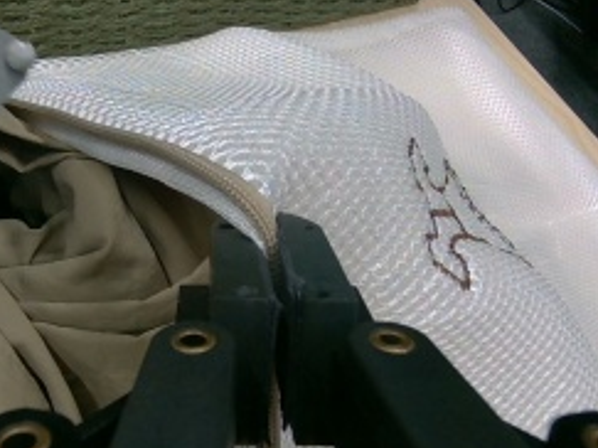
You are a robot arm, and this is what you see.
[request] Is pixel 166,377 out past 4 inches from the camera? Answer yes or no.
[reply] No.
[request] how far away is pixel 151,444 from the camera in this shot
I need it in inches. A rough figure will do.
[reply] 2
[request] Estimate the distance between the camera and pixel 458,134. I need it in inches. A rough figure will do.
[reply] 15
